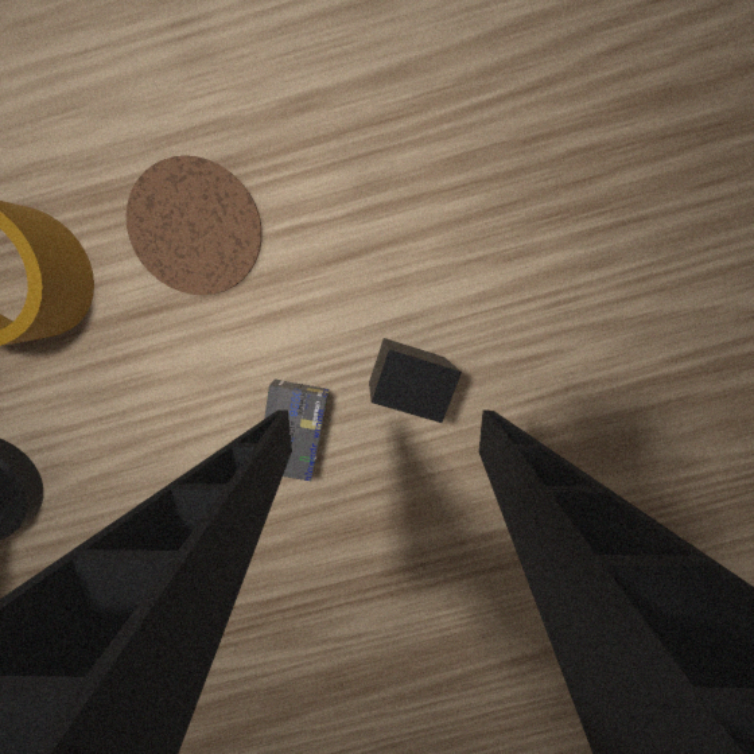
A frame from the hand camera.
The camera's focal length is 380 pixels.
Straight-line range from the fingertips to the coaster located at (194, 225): 22.3 centimetres.
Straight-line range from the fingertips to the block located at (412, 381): 11.6 centimetres.
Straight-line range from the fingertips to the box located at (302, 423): 16.1 centimetres.
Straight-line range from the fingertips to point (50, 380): 29.9 centimetres.
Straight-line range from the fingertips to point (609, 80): 30.2 centimetres.
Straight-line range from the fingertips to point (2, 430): 34.2 centimetres.
